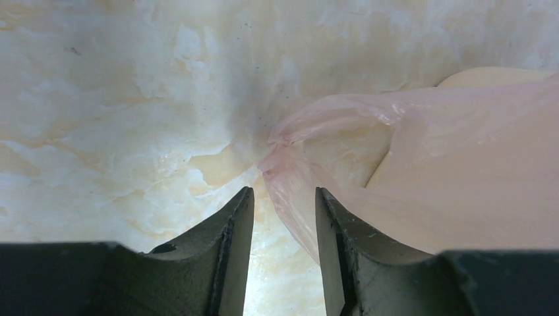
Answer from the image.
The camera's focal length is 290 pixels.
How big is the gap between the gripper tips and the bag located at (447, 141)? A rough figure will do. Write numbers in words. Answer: One hundred seventy-one millimetres.
